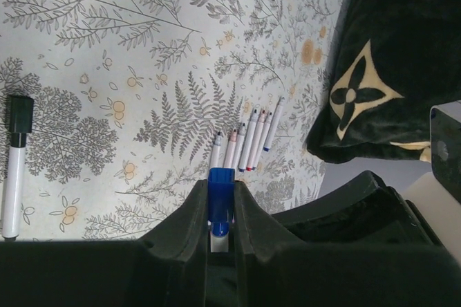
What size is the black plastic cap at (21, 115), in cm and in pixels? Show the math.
True size: about 2.4 cm
Edges: (21, 96), (21, 133)
Apparent size = 133 - 96 = 37 px
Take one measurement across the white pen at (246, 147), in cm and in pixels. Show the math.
True size: about 8.8 cm
Edges: (240, 172), (256, 109)
Apparent size = sqrt((256 - 240)^2 + (172 - 109)^2) = 65 px
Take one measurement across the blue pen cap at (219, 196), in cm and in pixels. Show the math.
True size: about 2.5 cm
Edges: (219, 222), (221, 168)
Apparent size = sqrt((221 - 219)^2 + (222 - 168)^2) = 54 px
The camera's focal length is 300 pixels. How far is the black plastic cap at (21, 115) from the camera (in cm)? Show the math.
Depth = focal length * true size / apparent size = 300 * 2.4 / 37 = 19.5 cm
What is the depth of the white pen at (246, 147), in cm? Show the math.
Depth = focal length * true size / apparent size = 300 * 8.8 / 65 = 40.6 cm
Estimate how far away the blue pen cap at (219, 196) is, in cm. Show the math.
Depth = focal length * true size / apparent size = 300 * 2.5 / 54 = 13.9 cm
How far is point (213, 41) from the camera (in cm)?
31.5
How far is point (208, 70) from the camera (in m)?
0.321
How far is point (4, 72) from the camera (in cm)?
18.7
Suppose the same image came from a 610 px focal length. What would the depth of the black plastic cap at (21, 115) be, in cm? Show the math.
Depth = focal length * true size / apparent size = 610 * 2.4 / 37 = 39.6 cm
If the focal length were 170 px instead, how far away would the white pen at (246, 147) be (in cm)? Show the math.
Depth = focal length * true size / apparent size = 170 * 8.8 / 65 = 23.0 cm
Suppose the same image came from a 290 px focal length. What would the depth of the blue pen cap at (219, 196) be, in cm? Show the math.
Depth = focal length * true size / apparent size = 290 * 2.5 / 54 = 13.4 cm
